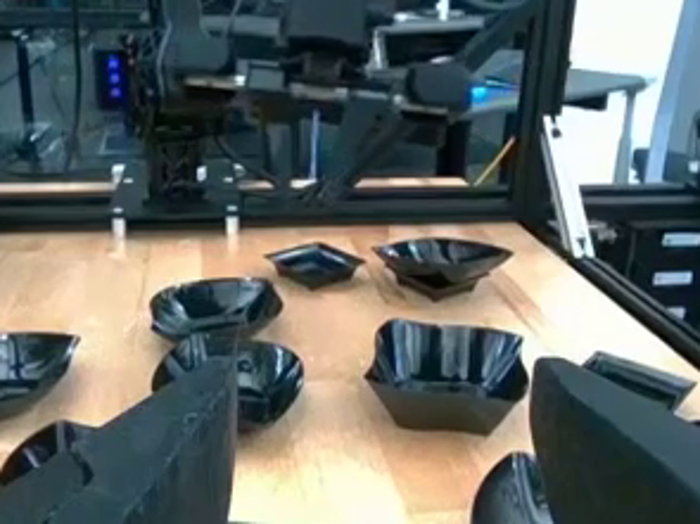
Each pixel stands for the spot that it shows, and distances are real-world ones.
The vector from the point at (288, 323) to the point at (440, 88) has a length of 20.6 centimeters.
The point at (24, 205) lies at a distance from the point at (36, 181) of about 8.5 centimeters.
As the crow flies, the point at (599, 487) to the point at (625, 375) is 41.8 centimeters.
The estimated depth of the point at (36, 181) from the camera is 83.8 centimeters.
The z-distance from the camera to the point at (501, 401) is 42.1 centimeters.
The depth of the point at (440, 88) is 48.4 centimeters.
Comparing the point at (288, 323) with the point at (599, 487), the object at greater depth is the point at (288, 323).
